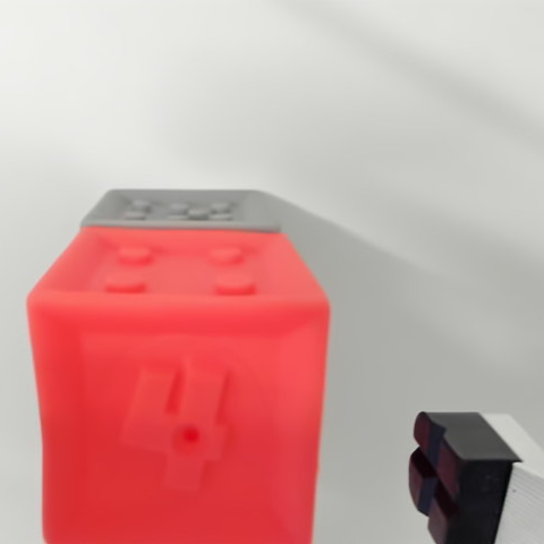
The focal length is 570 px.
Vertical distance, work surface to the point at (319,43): 0 centimetres
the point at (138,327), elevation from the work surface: 11 centimetres
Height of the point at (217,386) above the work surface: 11 centimetres
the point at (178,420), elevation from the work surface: 11 centimetres
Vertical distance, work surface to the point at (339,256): 0 centimetres
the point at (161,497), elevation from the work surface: 11 centimetres
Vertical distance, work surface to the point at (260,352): 11 centimetres
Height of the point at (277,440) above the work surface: 11 centimetres
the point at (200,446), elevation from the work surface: 11 centimetres
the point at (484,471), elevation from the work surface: 12 centimetres
